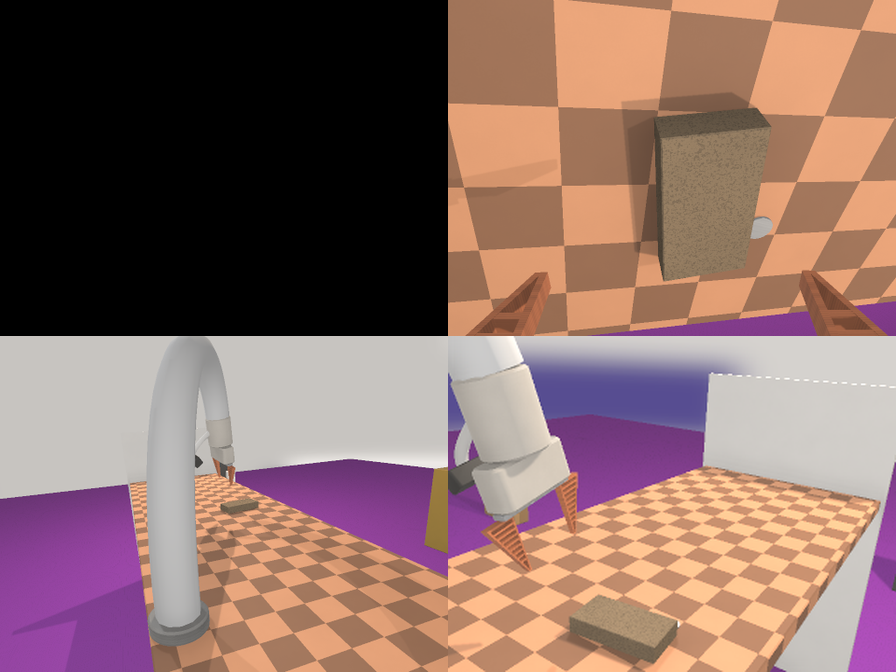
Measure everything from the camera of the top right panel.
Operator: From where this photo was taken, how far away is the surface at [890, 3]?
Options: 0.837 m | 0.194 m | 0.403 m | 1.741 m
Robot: 0.194 m
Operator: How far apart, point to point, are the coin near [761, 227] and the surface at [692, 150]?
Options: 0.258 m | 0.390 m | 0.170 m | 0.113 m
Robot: 0.113 m
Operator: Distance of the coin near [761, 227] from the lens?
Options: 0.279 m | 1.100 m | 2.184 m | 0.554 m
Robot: 0.279 m
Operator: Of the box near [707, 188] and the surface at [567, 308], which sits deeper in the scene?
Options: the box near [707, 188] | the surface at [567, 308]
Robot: the surface at [567, 308]
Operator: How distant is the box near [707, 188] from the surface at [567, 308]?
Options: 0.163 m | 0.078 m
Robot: 0.163 m
